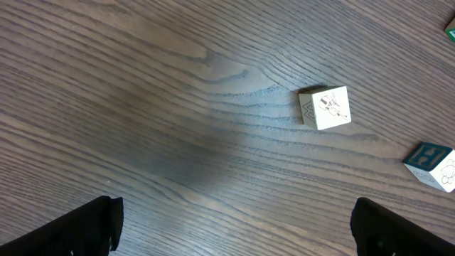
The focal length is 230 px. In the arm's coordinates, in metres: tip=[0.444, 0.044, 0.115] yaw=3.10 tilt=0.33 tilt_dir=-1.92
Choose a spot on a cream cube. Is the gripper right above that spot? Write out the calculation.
Cream cube: at (324, 102)
Going straight down, the gripper lands at: (214, 146)
Gap right in the image ≈ 0.088 m
Gap up in the image ≈ 0.042 m
Image right, in the arm's axes = (cos(yaw), sin(yaw)) = (cos(3.10), sin(3.10)) = (-0.999, 0.042)
Image up, in the arm's axes = (-sin(yaw), cos(yaw)) = (-0.042, -0.999)
Move = gap right * image right + gap up * image up = 0.088 * (-0.999, 0.042) + 0.042 * (-0.042, -0.999) = (-0.090, -0.038) m
Goal = tip + move = (0.444, 0.044) + (-0.090, -0.038) = (0.354, 0.006) m
Distance to move = sqrt((-0.090)^2 + (-0.038)^2) = 0.098 m
Lined up (within 0.02 m)? 0.098 >= 0.02, so no
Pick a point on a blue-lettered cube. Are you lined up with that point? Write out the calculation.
Blue-lettered cube: at (430, 161)
Going straight down, the gripper lands at: (214, 146)
Gap right in the image ≈ 0.203 m
Gap up in the image ≈ -0.012 m
Image right, in the arm's axes = (cos(yaw), sin(yaw)) = (cos(3.10), sin(3.10)) = (-0.999, 0.042)
Image up, in the arm's axes = (-sin(yaw), cos(yaw)) = (-0.042, -0.999)
Move = gap right * image right + gap up * image up = 0.203 * (-0.999, 0.042) + (-0.012) * (-0.042, -0.999) = (-0.202, 0.021) m
Goal = tip + move = (0.444, 0.044) + (-0.202, 0.021) = (0.242, 0.065) m
Distance to move = sqrt((-0.202)^2 + 0.021^2) = 0.203 m
Lined up (within 0.02 m)? 0.203 >= 0.02, so no
